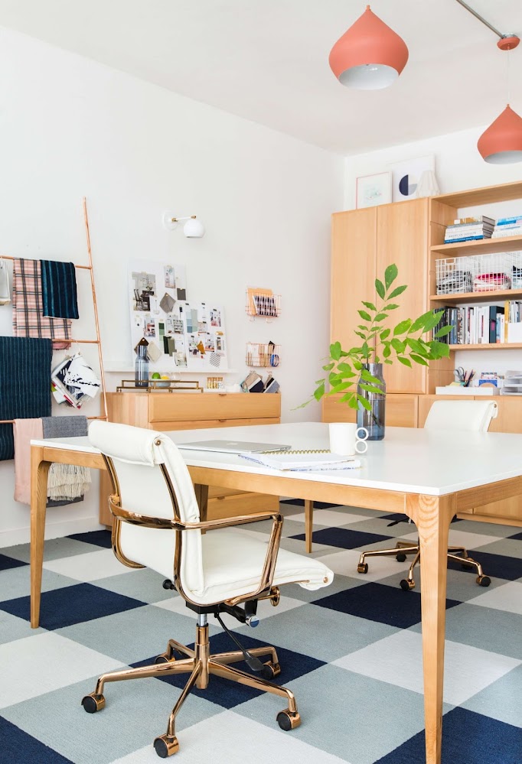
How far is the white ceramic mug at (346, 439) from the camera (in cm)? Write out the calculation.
Edges: (329, 438), (368, 438)
Physical span ≈ 12.9 cm
Apparent span = 368 - 329 = 39 px
Focal length ≈ 700 px
Depth = focal length * physical span / apparent span = 700 * 12.9 / 39 = 231.5 cm
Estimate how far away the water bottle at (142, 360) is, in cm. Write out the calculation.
Edges: (142, 338), (141, 387)
Physical span ≈ 33.2 cm
Apparent span = sqrt((142 - 141)^2 + (387 - 338)^2) = 49 px
Depth = focal length * physical span / apparent span = 700 * 33.2 / 49 = 474.3 cm
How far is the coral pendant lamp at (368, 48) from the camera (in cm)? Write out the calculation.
Edges: (392, 29), (342, 85)
Physical span ≈ 27.6 cm
Apparent span = sqrt((392 - 342)^2 + (85 - 29)^2) = 75 px
Depth = focal length * physical span / apparent span = 700 * 27.6 / 75 = 257.6 cm
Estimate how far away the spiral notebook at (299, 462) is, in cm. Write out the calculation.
Edges: (244, 459), (360, 460)
Physical span ≈ 32.7 cm
Apparent span = sqrt((360 - 244)^2 + (460 - 459)^2) = 116 px
Depth = focal length * physical span / apparent span = 700 * 32.7 / 116 = 197.3 cm
